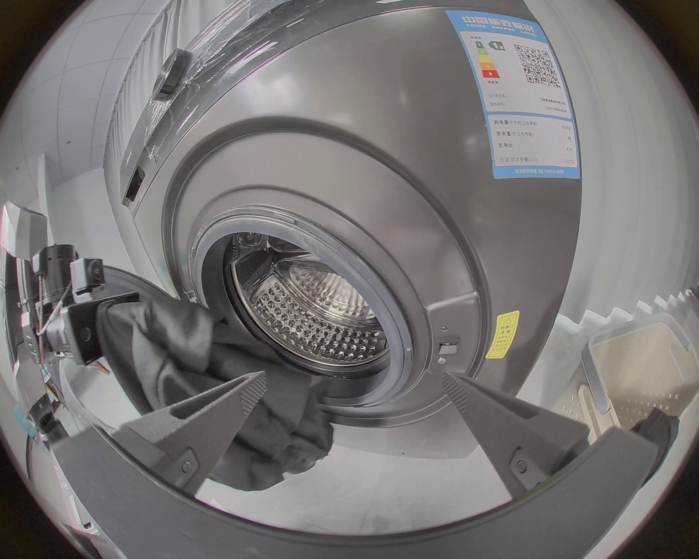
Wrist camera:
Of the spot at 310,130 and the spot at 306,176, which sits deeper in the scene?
In terms of distance to the camera, between the spot at 310,130 and the spot at 306,176 the larger belongs to the spot at 306,176.
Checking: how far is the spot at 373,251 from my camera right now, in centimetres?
The range from the camera to the spot at 373,251 is 13.6 cm.
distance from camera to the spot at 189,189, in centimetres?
The z-distance from the camera to the spot at 189,189 is 15.5 cm.
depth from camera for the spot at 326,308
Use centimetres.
Measured from the camera, the spot at 326,308 is 54.2 cm away.
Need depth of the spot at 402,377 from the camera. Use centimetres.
From the lens, the spot at 402,377 is about 19.2 cm away.
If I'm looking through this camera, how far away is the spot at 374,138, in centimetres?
Along the camera's viewing axis, the spot at 374,138 is 9.2 cm out.
